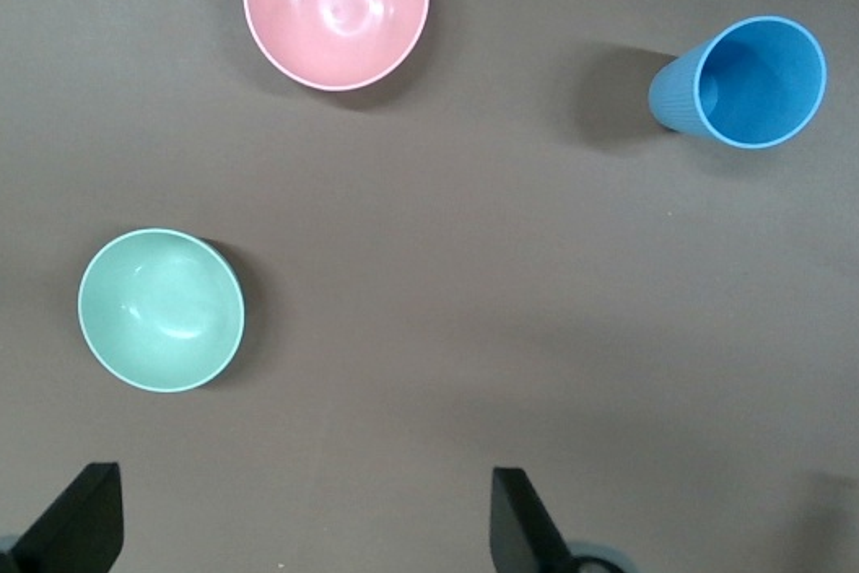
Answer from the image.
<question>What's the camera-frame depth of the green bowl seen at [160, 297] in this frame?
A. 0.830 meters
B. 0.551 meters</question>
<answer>B</answer>
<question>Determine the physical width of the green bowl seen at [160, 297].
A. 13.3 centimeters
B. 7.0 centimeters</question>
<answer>A</answer>
